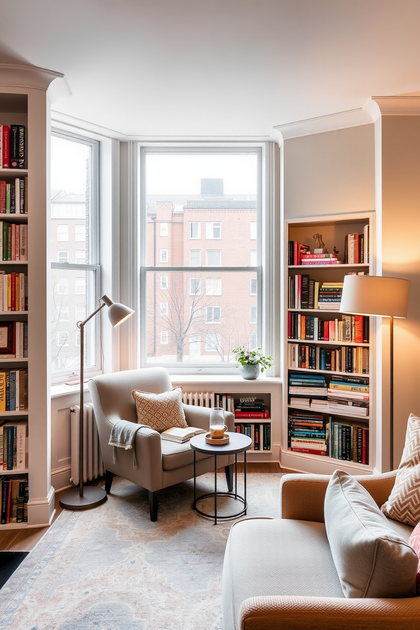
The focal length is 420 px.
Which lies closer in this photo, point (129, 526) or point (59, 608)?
point (59, 608)

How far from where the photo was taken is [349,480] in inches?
63.1

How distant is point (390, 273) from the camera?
3182 millimetres

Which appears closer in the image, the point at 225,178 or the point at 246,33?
the point at 246,33

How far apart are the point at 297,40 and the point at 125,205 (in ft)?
6.90

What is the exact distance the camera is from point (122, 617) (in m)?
1.92

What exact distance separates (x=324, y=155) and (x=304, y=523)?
2.90 m

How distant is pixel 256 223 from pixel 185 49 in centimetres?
188

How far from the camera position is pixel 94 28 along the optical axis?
2.29 m

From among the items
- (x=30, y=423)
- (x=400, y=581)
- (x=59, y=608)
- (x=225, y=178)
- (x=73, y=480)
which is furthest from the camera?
(x=225, y=178)

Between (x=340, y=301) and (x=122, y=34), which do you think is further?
(x=340, y=301)

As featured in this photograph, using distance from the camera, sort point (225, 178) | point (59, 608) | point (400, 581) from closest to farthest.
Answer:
point (400, 581), point (59, 608), point (225, 178)

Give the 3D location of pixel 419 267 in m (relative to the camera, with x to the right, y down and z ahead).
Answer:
(1.54, -0.35, 3.12)

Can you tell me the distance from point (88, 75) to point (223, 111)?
1.06 m

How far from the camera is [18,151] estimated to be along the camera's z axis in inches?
110

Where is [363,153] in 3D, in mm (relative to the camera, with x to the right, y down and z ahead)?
(1243, -1312, 3434)

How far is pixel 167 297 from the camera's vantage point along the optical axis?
4117 mm

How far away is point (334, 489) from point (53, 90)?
9.89 ft

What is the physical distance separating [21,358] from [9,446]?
0.58m

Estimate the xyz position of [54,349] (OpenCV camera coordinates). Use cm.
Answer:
(-130, 29, 355)

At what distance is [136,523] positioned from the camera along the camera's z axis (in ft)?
9.11

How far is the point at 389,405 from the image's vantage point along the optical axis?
317 cm

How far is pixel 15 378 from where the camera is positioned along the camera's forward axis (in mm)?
2789
